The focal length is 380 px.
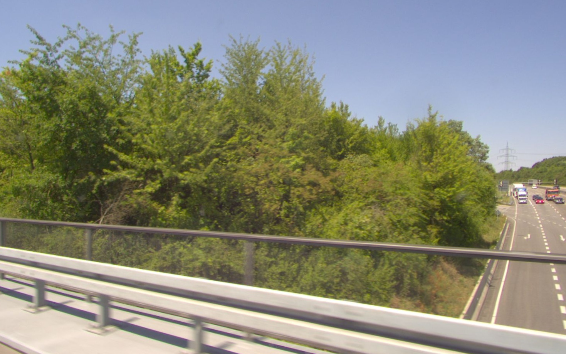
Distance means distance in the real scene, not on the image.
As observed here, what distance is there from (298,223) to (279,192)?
6.33 ft

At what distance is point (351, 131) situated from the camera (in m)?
30.1

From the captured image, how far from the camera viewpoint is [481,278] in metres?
27.9

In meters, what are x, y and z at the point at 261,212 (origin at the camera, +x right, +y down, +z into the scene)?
(-1.08, 1.68, 18.38)

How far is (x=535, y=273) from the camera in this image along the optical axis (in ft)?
112

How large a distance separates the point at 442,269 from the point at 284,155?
50.9ft

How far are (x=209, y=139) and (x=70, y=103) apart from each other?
18.9 ft

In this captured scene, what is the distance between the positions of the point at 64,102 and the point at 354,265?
14.8 meters

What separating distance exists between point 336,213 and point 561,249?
118 feet

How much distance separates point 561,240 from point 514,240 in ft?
17.6

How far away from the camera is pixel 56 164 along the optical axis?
684 inches

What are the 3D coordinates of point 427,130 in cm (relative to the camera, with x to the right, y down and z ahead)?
(1044, -321, 2851)

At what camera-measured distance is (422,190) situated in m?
28.0

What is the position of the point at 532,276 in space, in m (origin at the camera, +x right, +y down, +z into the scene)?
(20.86, 8.06, 33.19)

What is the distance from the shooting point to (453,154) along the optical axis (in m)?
27.3

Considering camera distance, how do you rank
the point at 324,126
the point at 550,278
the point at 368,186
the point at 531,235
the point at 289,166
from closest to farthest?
1. the point at 289,166
2. the point at 368,186
3. the point at 324,126
4. the point at 550,278
5. the point at 531,235

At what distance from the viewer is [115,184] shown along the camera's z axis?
56.6ft

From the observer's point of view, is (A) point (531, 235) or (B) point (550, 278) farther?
(A) point (531, 235)

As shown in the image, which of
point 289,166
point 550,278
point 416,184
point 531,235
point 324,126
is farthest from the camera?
point 531,235

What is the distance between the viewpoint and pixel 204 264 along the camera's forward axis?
1332cm

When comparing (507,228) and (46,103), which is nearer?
(46,103)

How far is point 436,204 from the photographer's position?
25.3 m
